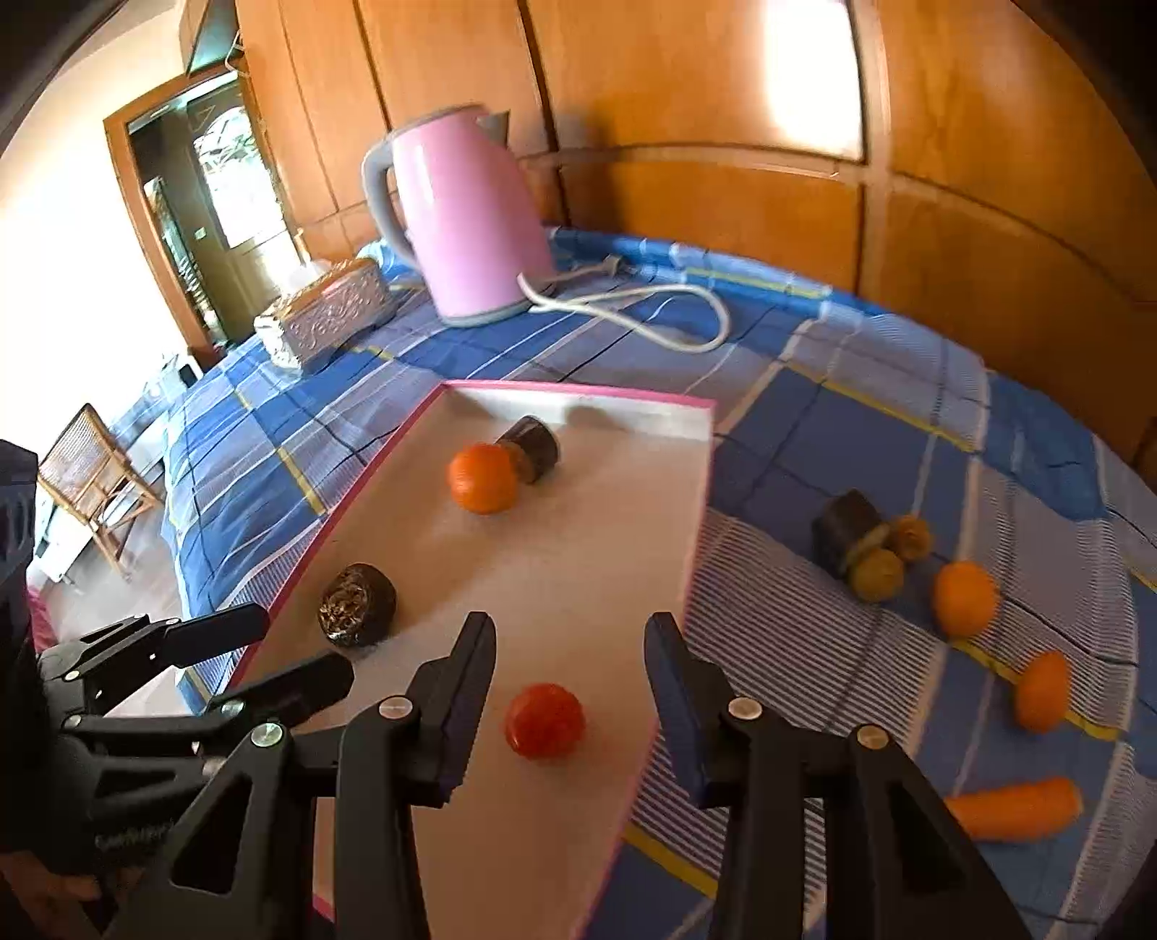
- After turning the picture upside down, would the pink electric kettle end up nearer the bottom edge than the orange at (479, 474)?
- Yes
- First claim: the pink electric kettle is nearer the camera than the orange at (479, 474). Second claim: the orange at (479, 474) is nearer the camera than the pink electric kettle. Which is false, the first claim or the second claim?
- The first claim
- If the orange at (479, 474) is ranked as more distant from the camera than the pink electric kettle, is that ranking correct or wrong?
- Wrong
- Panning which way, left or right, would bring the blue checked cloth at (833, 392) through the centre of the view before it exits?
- Right
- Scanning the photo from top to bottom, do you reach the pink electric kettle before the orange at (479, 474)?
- Yes
